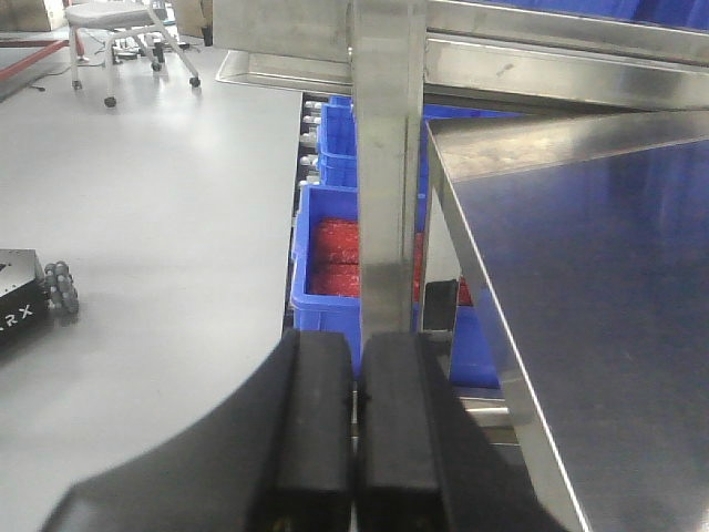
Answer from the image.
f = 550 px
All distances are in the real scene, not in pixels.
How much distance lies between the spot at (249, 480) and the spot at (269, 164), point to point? Roughly 233.7 centimetres
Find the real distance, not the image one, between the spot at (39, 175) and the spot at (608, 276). Roughly 237.1 centimetres
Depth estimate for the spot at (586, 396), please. Roughly 25.2 centimetres
